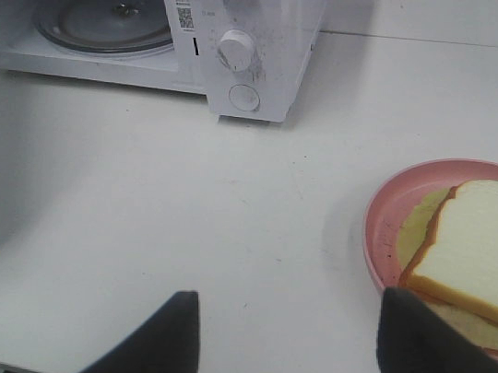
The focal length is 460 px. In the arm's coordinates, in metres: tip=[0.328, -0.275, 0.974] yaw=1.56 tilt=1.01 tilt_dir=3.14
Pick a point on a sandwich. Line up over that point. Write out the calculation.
Sandwich: at (496, 253)
Spot straight below the gripper: below the image
Offset right in the image ≈ 0.168 m
Offset up in the image ≈ 0.140 m
Image right, in the arm's axes = (cos(yaw), sin(yaw)) = (cos(1.56), sin(1.56)) = (0.011, 1.000)
Image up, in the arm's axes = (-sin(yaw), cos(yaw)) = (-1.000, 0.011)
Move = offset right × image right + offset up × image up = 0.168 × (0.011, 1.000) + 0.140 × (-1.000, 0.011) = (-0.138, 0.170) m
Target = tip + move = (0.328, -0.275) + (-0.138, 0.170) = (0.190, -0.105) m
Length of the move = √((-0.138)² + 0.170²) = 0.219 m
Lined up already (within 0.02 m)? 0.219 ≥ 0.02, so no
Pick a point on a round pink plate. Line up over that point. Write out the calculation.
Round pink plate: at (385, 207)
Spot straight below the gripper: below the image
Offset right in the image ≈ 0.099 m
Offset up in the image ≈ 0.219 m
Image right, in the arm's axes = (cos(yaw), sin(yaw)) = (cos(1.56), sin(1.56)) = (0.011, 1.000)
Image up, in the arm's axes = (-sin(yaw), cos(yaw)) = (-1.000, 0.011)
Move = offset right × image right + offset up × image up = 0.099 × (0.011, 1.000) + 0.219 × (-1.000, 0.011) = (-0.218, 0.101) m
Target = tip + move = (0.328, -0.275) + (-0.218, 0.101) = (0.110, -0.174) m
Length of the move = √((-0.218)² + 0.101²) = 0.240 m
Lined up already (within 0.02 m)? 0.240 ≥ 0.02, so no
